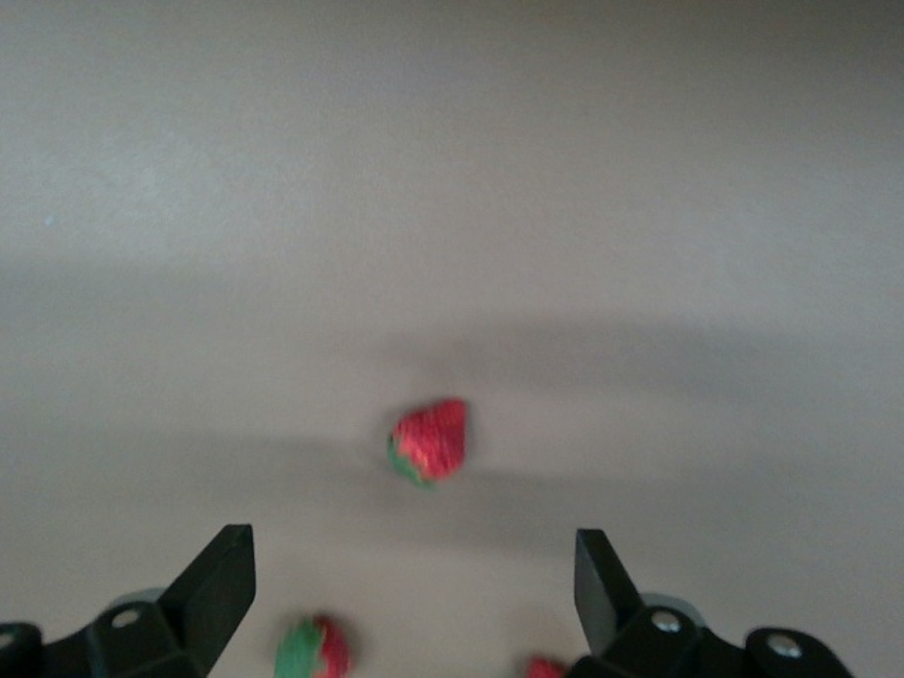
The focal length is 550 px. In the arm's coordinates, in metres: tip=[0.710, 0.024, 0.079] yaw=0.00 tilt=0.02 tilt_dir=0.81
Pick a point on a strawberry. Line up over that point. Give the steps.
Strawberry: at (428, 437)
Spot straight below the gripper: (425, 478)
Gap right in the image ≈ 0.002 m
Gap up in the image ≈ 0.016 m
Image right, in the arm's axes = (cos(yaw), sin(yaw)) = (cos(0.00), sin(0.00)) = (1.000, 0.000)
Image up, in the arm's axes = (-sin(yaw), cos(yaw)) = (0.000, 1.000)
Move = gap right × image right + gap up × image up = 0.002 × (1.000, 0.000) + 0.016 × (0.000, 1.000) = (0.002, 0.016) m
Goal = tip + move = (0.710, 0.024) + (0.002, 0.016) = (0.712, 0.040) m
Distance to move = √(0.002² + 0.016²) = 0.016 m
Lined up to begin with (within 0.02 m)? 0.016 < 0.02, so yes
